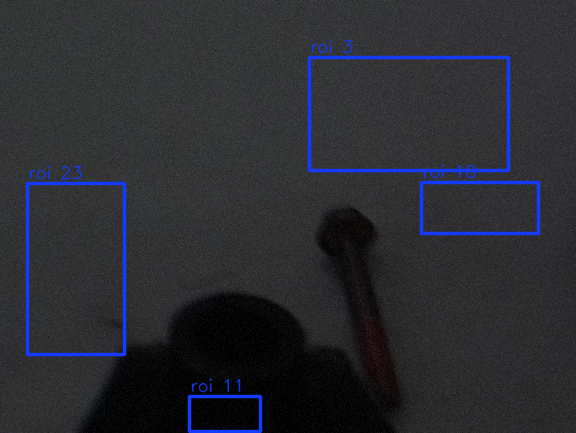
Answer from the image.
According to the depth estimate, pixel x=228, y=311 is twelve centimetres from the camera.
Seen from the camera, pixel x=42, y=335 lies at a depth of thirty-one centimetres.
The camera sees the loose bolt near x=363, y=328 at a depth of twenty-eight centimetres.
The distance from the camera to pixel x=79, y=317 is thirty-two centimetres.
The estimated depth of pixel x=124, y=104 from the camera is forty-one centimetres.
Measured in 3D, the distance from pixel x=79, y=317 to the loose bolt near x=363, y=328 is eleven centimetres.
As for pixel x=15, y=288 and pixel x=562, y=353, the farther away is pixel x=15, y=288.
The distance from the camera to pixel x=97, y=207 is thirty-six centimetres.
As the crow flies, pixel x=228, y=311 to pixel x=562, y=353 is eighteen centimetres.
